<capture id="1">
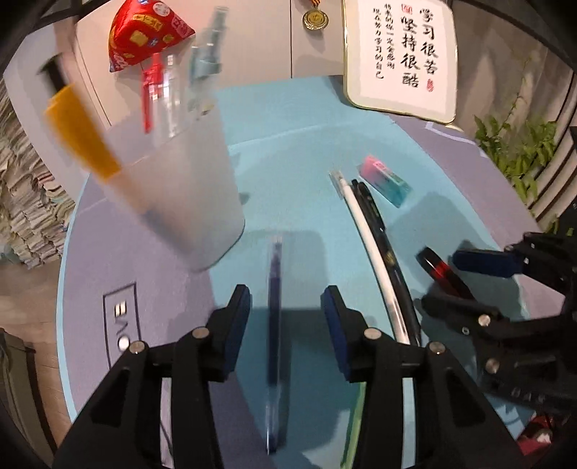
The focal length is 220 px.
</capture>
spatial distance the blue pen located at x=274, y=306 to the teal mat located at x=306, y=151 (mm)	149
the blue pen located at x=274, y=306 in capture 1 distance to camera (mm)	132
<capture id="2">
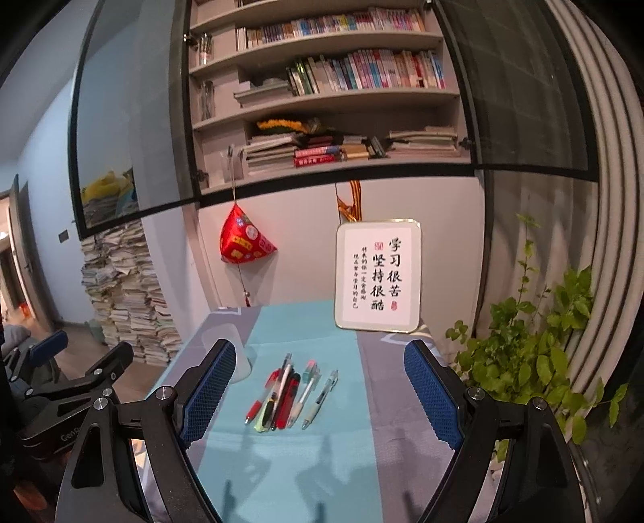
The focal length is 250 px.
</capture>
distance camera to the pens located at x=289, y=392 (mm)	386
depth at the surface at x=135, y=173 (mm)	724
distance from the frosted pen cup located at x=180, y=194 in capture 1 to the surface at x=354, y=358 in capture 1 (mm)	99
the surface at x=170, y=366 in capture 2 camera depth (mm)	478
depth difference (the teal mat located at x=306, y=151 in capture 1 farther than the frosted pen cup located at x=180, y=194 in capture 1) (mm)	116
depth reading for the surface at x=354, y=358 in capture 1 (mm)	70
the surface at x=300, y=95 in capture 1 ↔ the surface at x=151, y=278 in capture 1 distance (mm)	301
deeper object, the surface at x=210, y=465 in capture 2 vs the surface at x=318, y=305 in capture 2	surface at x=318, y=305 in capture 2
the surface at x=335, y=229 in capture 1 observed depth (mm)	160
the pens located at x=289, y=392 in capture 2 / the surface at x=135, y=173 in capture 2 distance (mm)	971
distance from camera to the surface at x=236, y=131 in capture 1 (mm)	229
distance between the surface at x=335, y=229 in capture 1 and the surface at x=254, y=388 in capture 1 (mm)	121
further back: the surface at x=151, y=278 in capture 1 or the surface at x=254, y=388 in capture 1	surface at x=151, y=278 in capture 1
